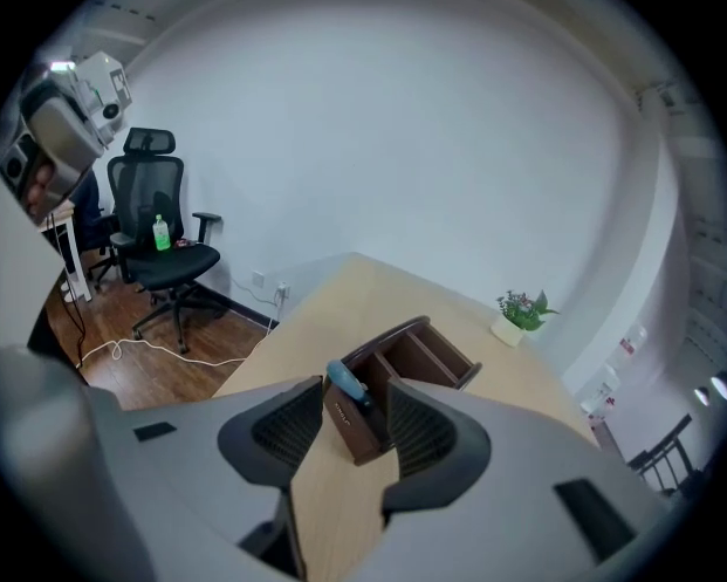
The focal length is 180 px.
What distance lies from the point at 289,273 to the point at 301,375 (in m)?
0.833

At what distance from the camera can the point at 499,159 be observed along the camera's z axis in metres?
0.575

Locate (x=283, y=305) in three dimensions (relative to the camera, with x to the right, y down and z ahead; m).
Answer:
(-0.511, 0.091, 1.074)

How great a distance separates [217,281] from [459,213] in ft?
5.203

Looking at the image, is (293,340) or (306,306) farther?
(306,306)

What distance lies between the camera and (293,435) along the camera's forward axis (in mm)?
77

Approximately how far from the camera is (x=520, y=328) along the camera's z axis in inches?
20.20

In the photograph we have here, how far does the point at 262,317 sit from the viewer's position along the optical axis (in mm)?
1149

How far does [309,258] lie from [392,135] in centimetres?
71.7

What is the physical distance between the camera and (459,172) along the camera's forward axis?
2.106 feet

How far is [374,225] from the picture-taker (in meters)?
0.804

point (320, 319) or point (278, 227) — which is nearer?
point (320, 319)

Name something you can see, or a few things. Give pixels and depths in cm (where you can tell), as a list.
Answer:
- pale table [326,313]: 38.9 cm
- utility knife [348,379]: 16.5 cm
- brown wooden organizer [420,355]: 20.8 cm
- small potted plant [518,313]: 51.7 cm
- black office chair [160,258]

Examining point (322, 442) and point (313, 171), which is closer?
point (322, 442)

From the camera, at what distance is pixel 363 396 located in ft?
0.562

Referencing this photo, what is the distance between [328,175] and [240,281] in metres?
0.878

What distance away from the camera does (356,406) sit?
0.168 metres

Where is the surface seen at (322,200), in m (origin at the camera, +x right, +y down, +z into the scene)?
(-0.195, -0.433, 0.780)
